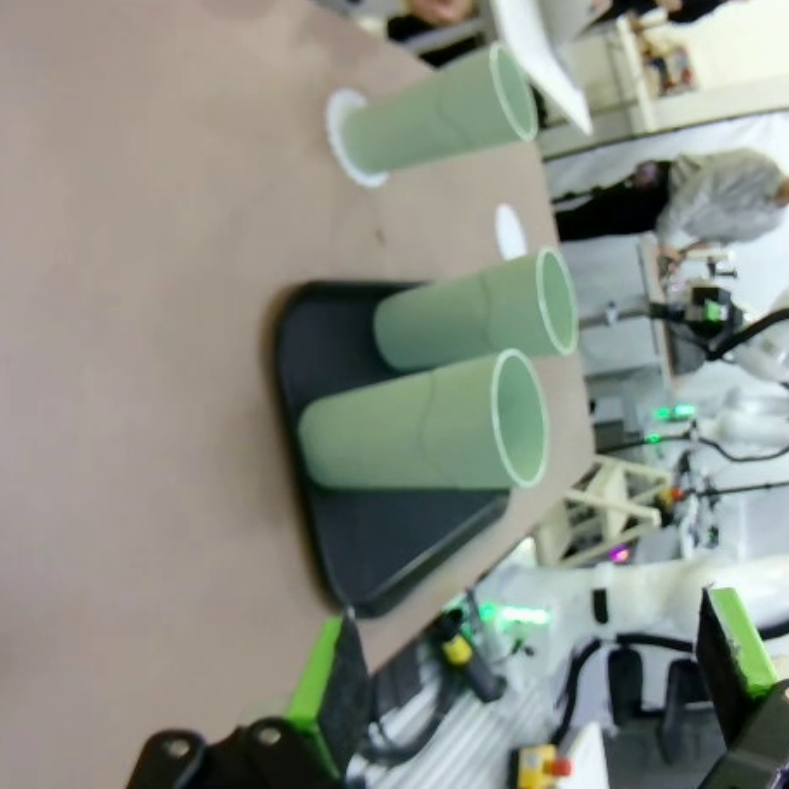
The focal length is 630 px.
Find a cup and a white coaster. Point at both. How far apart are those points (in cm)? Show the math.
Cup: pixel (462, 426), depth ≈ 36.5 cm
White coaster: pixel (343, 100), depth ≈ 53.4 cm
Gap across the image ≈ 31.2 cm
Depth gap = 53.4 − 36.5 = 16.9 cm
Distance = √(gap across the image² + depth gap²) = √(31.2² + 16.9²) = 35.5 cm
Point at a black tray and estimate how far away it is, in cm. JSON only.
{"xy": [381, 540], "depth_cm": 50.5}
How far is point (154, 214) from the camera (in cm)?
33.9
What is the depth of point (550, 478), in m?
0.885
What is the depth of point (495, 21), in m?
1.034
